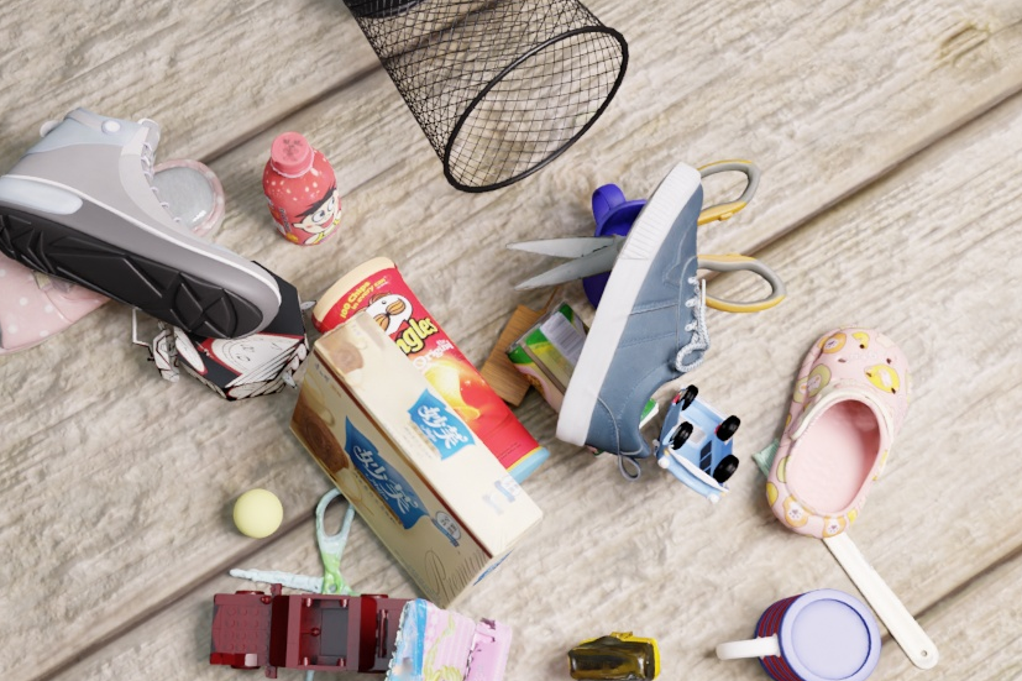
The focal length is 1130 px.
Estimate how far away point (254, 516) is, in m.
0.911
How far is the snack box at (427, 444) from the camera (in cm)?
87.9
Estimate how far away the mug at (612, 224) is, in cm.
96.6
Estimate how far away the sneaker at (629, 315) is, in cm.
85.1
